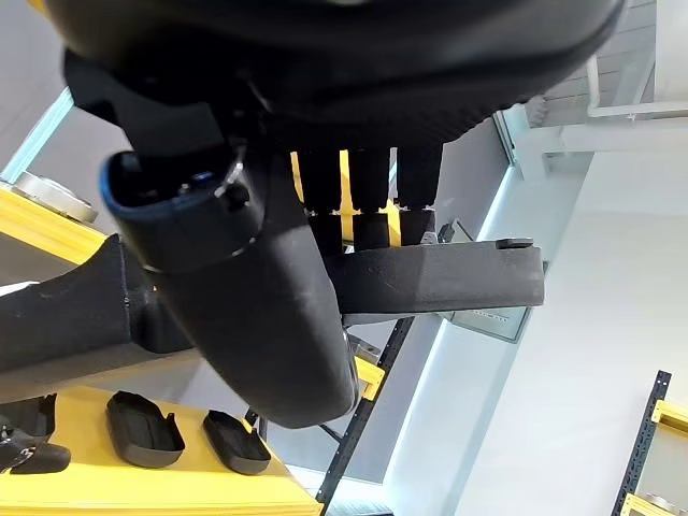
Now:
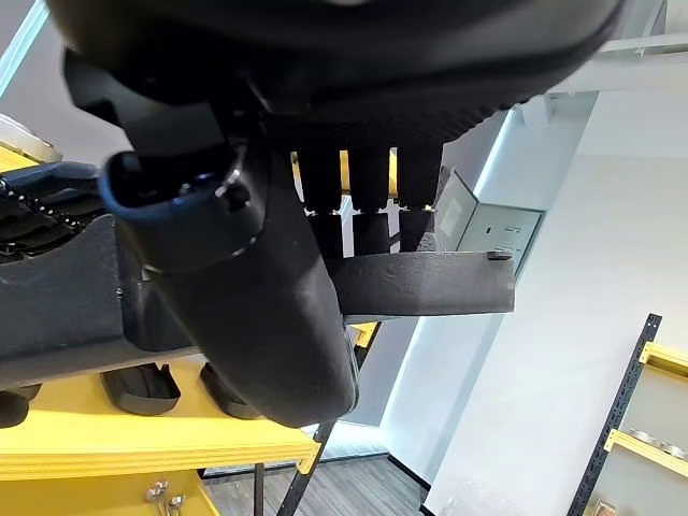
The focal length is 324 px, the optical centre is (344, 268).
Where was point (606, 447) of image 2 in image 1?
[623, 513]
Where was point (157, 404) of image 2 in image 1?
[161, 456]
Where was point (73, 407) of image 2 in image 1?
[80, 457]
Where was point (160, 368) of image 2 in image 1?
[166, 417]
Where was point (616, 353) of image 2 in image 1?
[628, 411]
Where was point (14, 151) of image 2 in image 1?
[58, 213]
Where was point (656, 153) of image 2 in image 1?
[653, 210]
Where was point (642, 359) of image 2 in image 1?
[654, 418]
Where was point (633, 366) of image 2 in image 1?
[646, 425]
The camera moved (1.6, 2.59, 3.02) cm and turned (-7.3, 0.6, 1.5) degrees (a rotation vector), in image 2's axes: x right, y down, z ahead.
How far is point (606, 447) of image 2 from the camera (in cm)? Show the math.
In image 1: (623, 513)
Lens distortion: small
Corrected for the turn = (623, 513) rotated by (7.3, -0.6, -1.5) degrees = (601, 445)
Disparity in x = 601 - 606 = -5 px, too small to triangulate
Depth ≈ 119.2 cm
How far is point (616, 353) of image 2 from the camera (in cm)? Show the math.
In image 1: (628, 411)
Lens distortion: small
Corrected for the turn = (628, 411) rotated by (7.3, -0.6, -1.5) degrees = (613, 356)
Disparity in x = 613 - 616 = -3 px, too small to triangulate
Depth ≈ 141.4 cm
